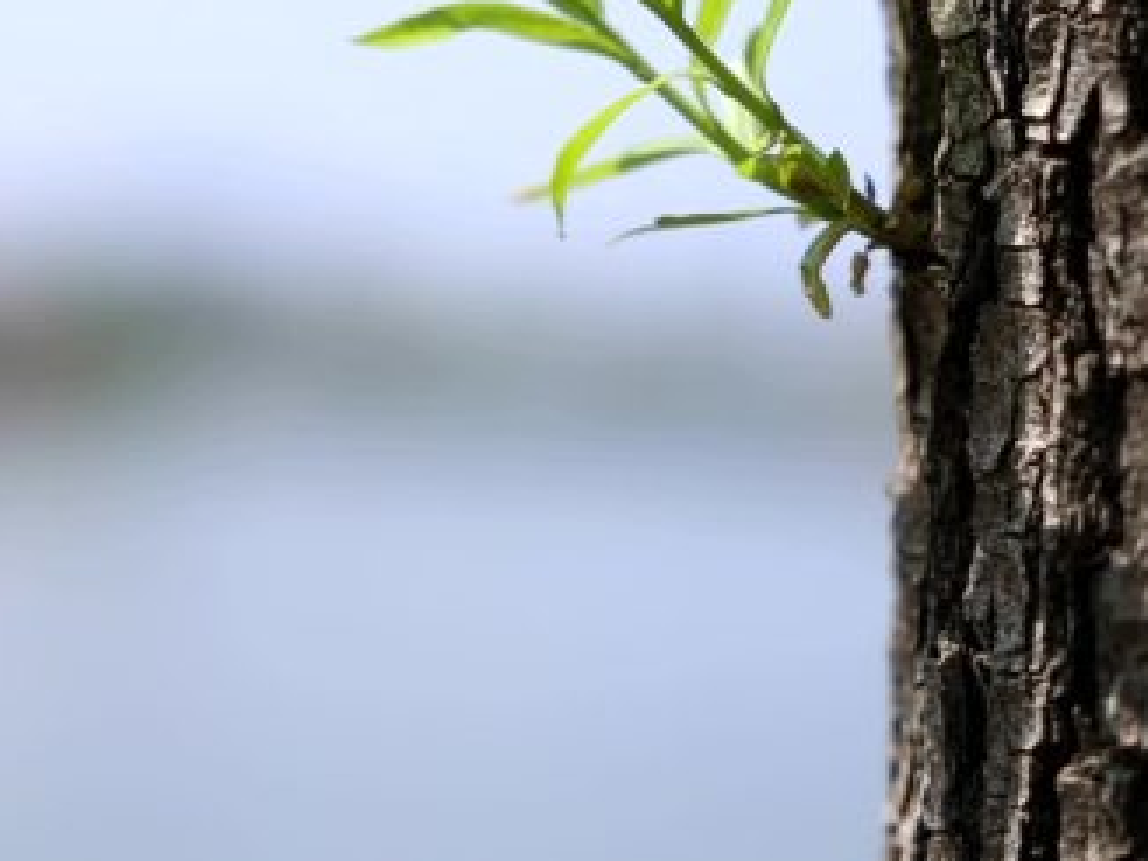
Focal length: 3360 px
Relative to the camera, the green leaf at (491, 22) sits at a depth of three hundred ninety-nine millimetres.
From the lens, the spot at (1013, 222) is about three hundred seventy-two millimetres away.
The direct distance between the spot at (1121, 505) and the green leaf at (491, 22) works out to ninety-eight millimetres.
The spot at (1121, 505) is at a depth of three hundred fifty-seven millimetres.
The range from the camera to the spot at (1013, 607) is three hundred seventy millimetres.
